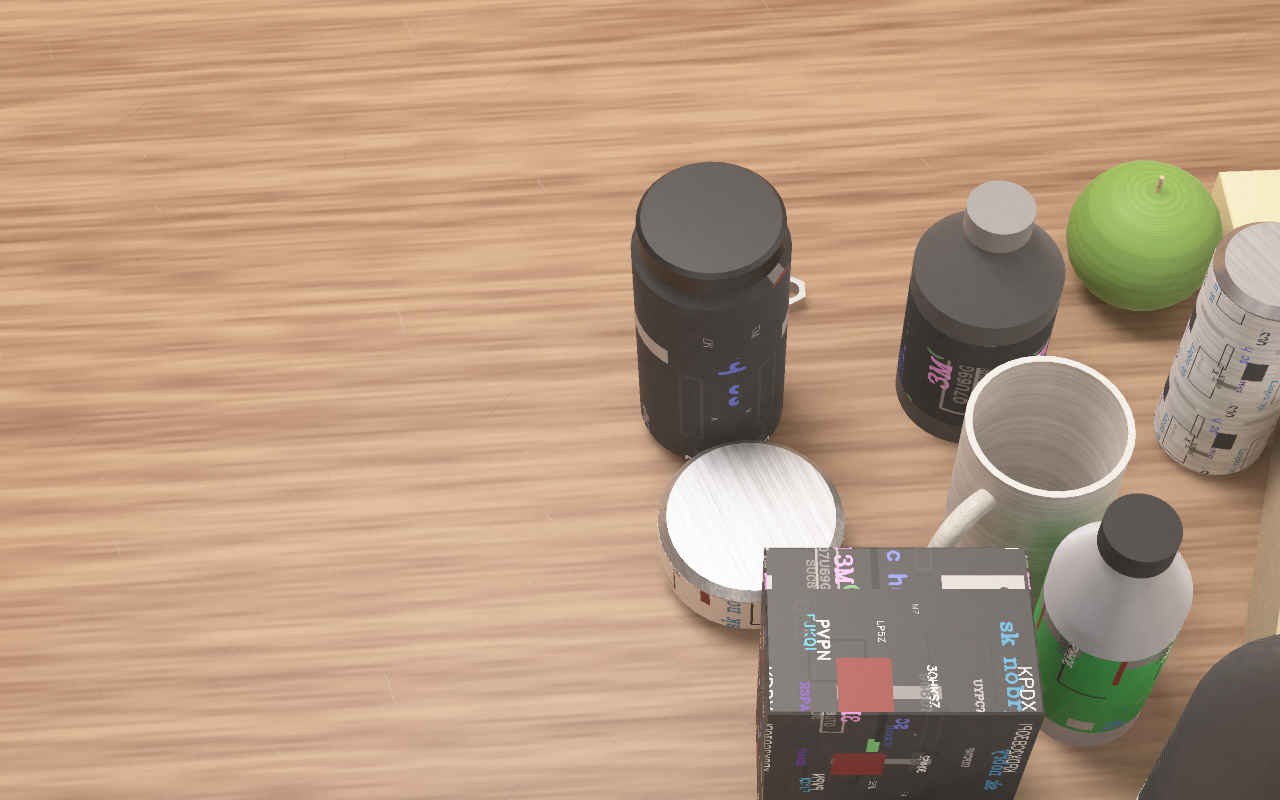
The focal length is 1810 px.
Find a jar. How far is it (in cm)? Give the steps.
Pixel: (711, 306)
Opposite edges: (635, 311), (787, 311)
Size in the image = 787 - 635 = 152 px
True size ≈ 6.7 cm
Distance from the camera = focal length × true size / size in the image = 1810 × 6.7 / 152 = 79.8 cm
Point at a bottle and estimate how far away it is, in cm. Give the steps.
Pixel: (975, 303)
Opposite edges: (907, 299), (1053, 324)
Size in the image = √((1053 - 907)² + (324 - 299)²) = 148 px
True size ≈ 6.6 cm
Distance from the camera = focal length × true size / size in the image = 1810 × 6.6 / 148 = 80.7 cm
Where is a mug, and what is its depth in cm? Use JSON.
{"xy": [1036, 447], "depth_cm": 83.6}
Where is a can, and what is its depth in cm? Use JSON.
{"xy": [1227, 360], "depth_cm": 79.0}
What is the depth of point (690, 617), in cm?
83.5
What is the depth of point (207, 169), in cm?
99.4
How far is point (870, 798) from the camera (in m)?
0.70
